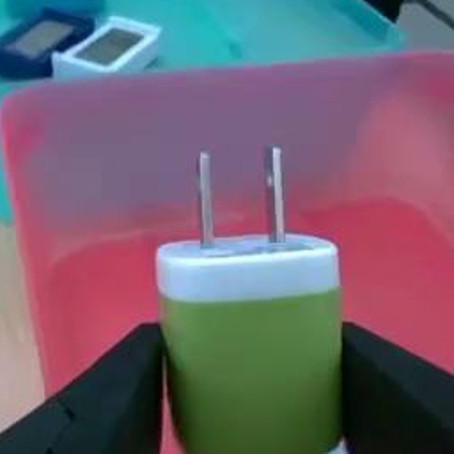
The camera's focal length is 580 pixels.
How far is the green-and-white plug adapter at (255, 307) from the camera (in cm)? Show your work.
Physical size ≈ 2.9 cm
Opposite edges: (161, 315), (340, 301)
Size in pixels = √((340 - 161)² + (315 - 301)²) = 180 px
Distance = focal length × physical size / size in pixels = 580 × 2.9 / 180 = 9.3 cm
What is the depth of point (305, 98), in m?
0.220
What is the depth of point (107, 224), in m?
0.223
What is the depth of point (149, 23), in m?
0.378
